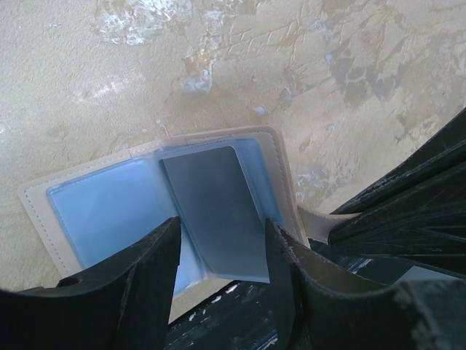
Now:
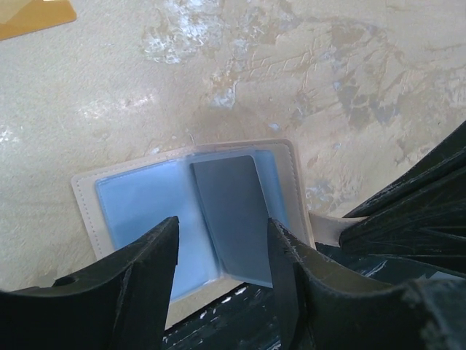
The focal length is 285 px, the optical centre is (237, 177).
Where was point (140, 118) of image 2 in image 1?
[102, 111]
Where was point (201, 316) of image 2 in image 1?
[190, 318]
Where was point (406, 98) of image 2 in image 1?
[407, 67]
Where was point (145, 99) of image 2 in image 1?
[107, 89]
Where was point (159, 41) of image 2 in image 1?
[116, 18]
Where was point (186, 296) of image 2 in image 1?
hidden
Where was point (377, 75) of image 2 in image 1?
[375, 44]
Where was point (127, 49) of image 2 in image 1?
[78, 30]
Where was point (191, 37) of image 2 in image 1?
[155, 11]
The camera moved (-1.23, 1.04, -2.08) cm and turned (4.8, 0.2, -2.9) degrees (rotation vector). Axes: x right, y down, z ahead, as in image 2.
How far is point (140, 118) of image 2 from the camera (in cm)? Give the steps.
Match in image 1: (102, 111)
Lens distortion: small
Corrected for the turn = (102, 111) rotated by (-4.8, -0.2, 2.9) degrees = (106, 129)
Shift in x = 106 - 140 = -34 px
Pixels from centre = 106 - 237 = -131 px
Depth = (focal length * move right - pixels from centre * move ahead) / shift = (285 * (-1.23) - (-131) * (-2.08)) / (-34) = (-350.55 - 272.48) / (-34) = -623.03 / (-34) = 18.3 cm
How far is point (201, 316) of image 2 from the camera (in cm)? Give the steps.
Match in image 1: (190, 318)
Lens distortion: small
Corrected for the turn = (190, 318) rotated by (-4.8, -0.2, 2.9) degrees = (179, 346)
Shift in y = 346 - 316 = 30 px
Pixels from centre = 346 - 177 = 169 px
Depth = (focal length * move down - pixels from centre * move ahead) / shift = (285 * 1.04 - 169 * (-2.08)) / 30 = (296.4 - (-351.52)) / 30 = 647.92 / 30 = 21.6 cm
